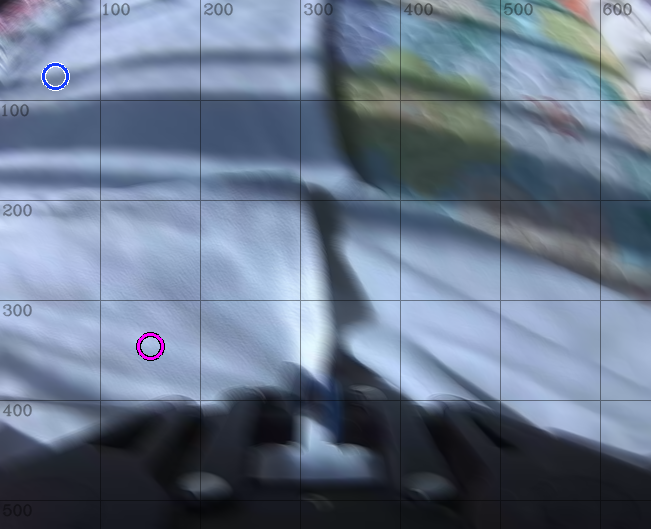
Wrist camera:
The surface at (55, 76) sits 285mm from the camera.
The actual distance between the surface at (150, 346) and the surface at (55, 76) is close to 332mm.
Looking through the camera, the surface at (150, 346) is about 160mm away.
